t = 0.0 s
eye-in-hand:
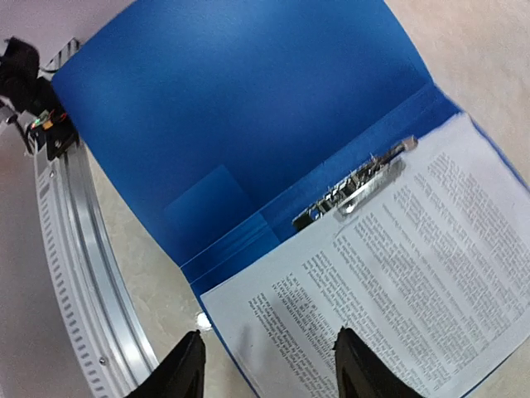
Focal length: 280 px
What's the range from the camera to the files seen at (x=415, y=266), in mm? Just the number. 201
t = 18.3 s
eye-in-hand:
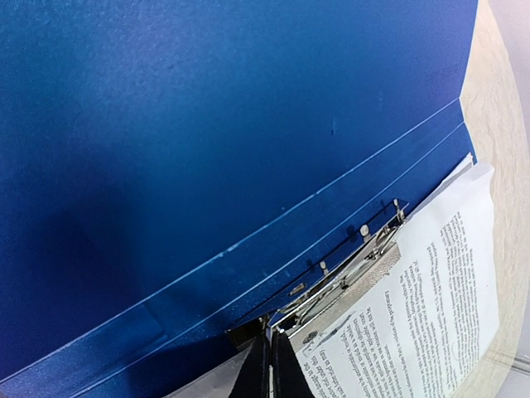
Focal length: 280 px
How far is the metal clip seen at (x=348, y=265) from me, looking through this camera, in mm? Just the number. 115
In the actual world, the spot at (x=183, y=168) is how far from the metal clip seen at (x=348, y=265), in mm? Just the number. 79
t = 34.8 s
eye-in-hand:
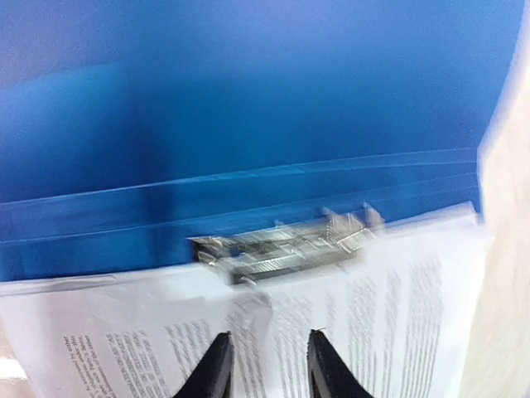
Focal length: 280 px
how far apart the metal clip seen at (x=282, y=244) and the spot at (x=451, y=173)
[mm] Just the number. 125
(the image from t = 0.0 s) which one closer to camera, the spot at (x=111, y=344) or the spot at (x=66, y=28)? spot at (x=111, y=344)
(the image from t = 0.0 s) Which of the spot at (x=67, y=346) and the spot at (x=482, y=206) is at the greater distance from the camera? spot at (x=67, y=346)
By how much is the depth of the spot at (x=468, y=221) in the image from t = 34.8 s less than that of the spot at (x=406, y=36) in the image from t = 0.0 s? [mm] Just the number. 51
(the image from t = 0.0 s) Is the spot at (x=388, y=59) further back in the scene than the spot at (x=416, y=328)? yep
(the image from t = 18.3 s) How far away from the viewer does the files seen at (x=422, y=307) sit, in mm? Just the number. 136
